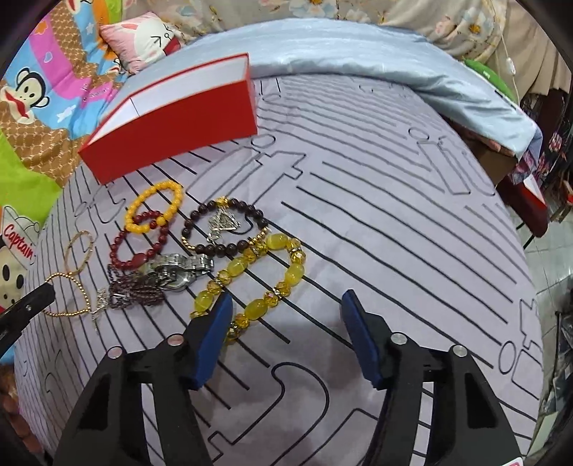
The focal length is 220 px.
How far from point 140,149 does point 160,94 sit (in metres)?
0.180

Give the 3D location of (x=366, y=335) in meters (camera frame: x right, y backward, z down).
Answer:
(0.031, -0.079, 0.037)

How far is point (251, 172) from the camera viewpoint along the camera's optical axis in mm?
186

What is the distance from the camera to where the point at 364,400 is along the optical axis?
0.094m

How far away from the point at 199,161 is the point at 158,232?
0.280 ft

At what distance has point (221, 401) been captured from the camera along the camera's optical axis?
0.101 metres

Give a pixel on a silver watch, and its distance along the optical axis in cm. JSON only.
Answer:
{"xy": [179, 269], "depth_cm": 13.7}

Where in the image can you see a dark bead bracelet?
(226,229)

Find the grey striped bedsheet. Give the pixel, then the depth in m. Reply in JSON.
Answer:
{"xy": [394, 215], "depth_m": 0.150}

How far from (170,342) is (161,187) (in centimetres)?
16.9

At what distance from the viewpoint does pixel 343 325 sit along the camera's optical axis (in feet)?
0.388

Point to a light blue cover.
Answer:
(358, 47)

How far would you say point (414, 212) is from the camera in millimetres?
149

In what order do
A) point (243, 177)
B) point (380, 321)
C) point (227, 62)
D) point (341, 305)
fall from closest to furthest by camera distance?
point (380, 321) < point (341, 305) < point (243, 177) < point (227, 62)

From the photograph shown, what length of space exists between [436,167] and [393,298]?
141 millimetres

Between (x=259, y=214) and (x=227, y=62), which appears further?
(x=227, y=62)

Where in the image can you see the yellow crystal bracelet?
[261, 280]

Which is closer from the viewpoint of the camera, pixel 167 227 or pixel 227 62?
pixel 167 227

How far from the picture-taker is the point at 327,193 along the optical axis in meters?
0.165

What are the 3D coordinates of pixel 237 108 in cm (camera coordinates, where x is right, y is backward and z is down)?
(-4.9, -18.5, -12.9)

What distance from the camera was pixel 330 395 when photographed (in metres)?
0.099

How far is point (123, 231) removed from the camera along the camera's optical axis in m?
0.166
